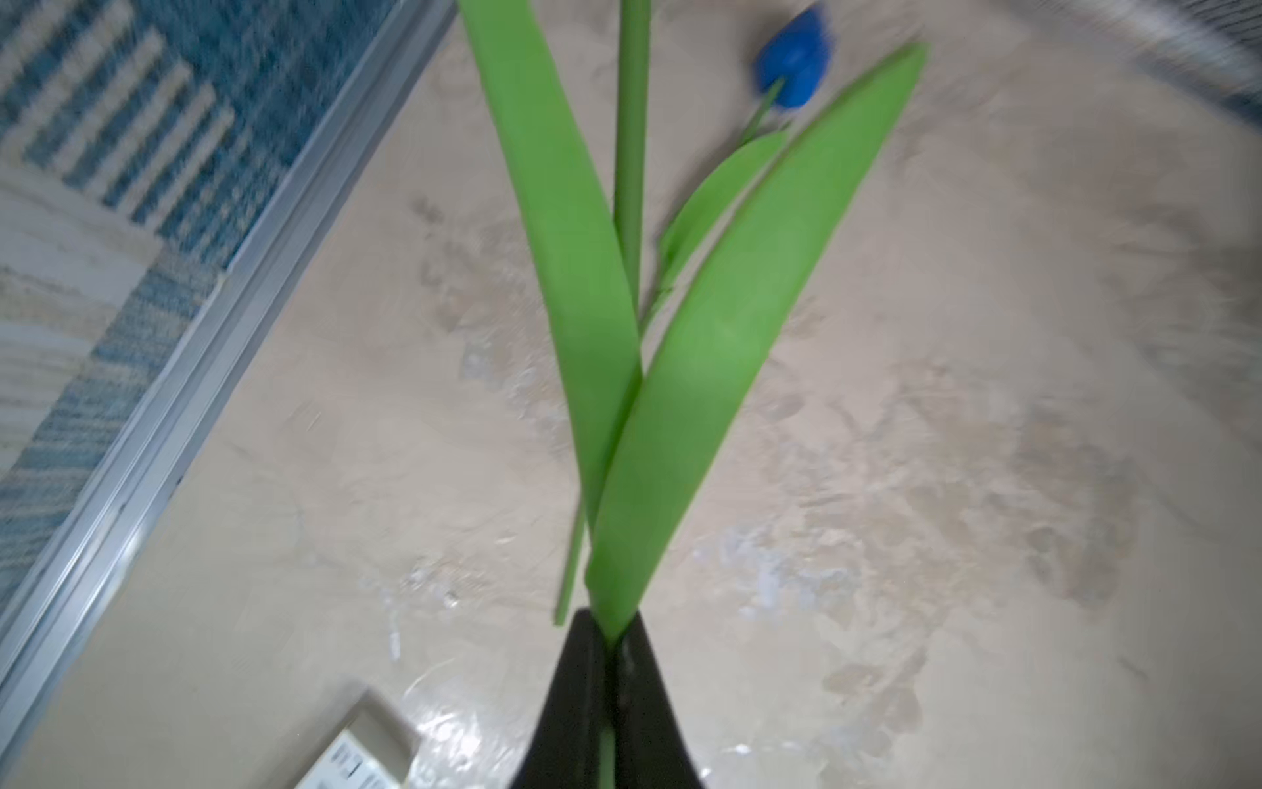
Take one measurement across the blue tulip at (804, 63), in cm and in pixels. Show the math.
True span ≈ 3.0 cm
Edge pixels: (775, 36), (822, 79)
Span in pixels = sqrt((822 - 775)^2 + (79 - 36)^2) = 64 px
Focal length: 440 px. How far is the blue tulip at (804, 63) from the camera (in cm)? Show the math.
Distance from the camera = focal length * true span / span in pixels = 440 * 3.0 / 64 = 20.6 cm
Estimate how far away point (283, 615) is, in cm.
18.9
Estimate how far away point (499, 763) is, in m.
0.187
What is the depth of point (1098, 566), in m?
0.221
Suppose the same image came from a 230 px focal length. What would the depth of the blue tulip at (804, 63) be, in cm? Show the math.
Distance from the camera = focal length * true span / span in pixels = 230 * 3.0 / 64 = 10.8 cm
